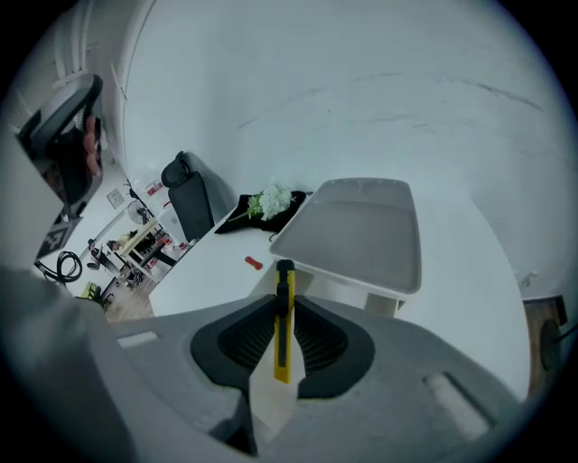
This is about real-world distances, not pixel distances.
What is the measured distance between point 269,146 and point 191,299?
513 millimetres

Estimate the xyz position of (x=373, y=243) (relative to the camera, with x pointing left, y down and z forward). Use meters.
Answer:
(-0.113, 0.019, 0.161)

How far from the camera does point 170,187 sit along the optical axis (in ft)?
2.495

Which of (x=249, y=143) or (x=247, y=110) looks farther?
(x=249, y=143)

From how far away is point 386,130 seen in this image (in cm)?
24.2

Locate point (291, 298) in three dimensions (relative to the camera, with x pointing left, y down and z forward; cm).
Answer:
(-0.3, 5.4, 10.0)

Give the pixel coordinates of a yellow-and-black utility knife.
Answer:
(284, 281)

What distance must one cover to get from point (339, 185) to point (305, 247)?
0.590ft

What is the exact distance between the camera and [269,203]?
14.63 inches

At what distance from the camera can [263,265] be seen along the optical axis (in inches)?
12.12

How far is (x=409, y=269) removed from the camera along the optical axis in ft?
0.392

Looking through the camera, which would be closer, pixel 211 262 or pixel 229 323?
pixel 229 323

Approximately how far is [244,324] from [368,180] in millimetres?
330

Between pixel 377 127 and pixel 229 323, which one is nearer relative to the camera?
pixel 229 323

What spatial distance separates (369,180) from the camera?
0.266m

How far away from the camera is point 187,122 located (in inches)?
18.93

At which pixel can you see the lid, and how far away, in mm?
(361, 231), 182 mm

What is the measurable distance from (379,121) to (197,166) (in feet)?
2.849

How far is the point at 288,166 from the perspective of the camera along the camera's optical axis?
0.440 meters
